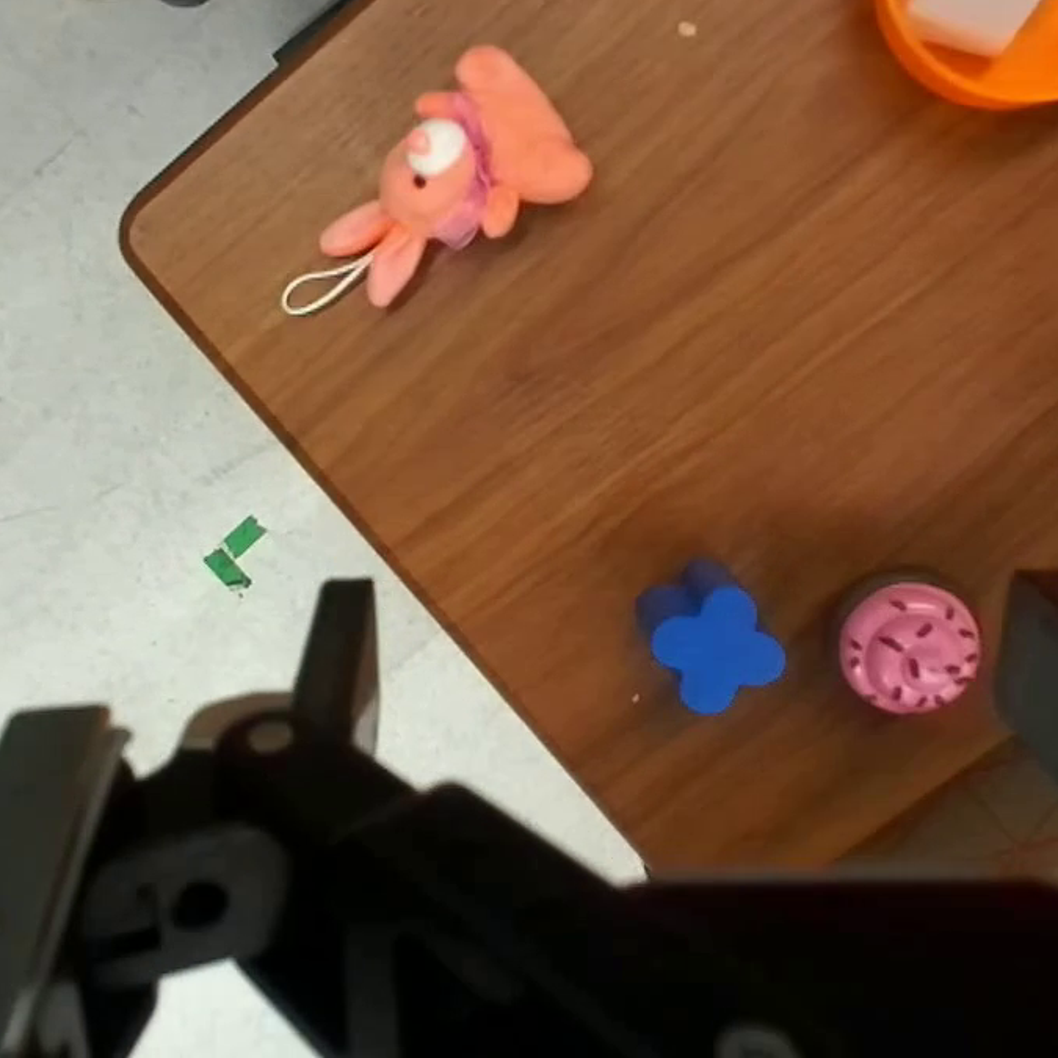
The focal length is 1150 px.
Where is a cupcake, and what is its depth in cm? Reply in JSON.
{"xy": [911, 649], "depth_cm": 35.8}
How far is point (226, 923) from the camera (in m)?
0.116
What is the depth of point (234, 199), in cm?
37.7
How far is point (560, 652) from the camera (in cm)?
41.0
